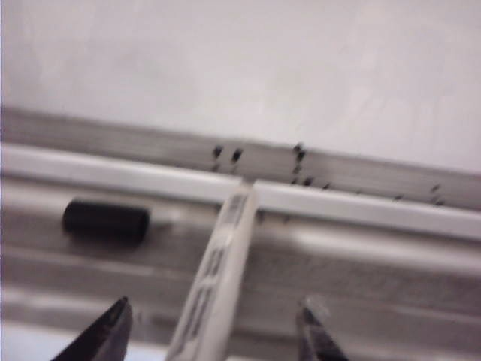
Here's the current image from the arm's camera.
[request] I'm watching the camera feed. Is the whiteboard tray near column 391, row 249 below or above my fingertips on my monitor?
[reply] Above
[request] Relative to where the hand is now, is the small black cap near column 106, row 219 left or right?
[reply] Left
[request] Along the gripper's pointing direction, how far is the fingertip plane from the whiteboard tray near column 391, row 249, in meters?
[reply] 0.057 meters
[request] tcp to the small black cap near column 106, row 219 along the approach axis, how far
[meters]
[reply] 0.051 meters
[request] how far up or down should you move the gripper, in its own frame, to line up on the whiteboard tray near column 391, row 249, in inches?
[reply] Down: 1.1 inches
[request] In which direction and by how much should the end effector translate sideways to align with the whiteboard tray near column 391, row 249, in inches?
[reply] Right: 2.9 inches
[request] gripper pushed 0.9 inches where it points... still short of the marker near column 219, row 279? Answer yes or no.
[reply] No
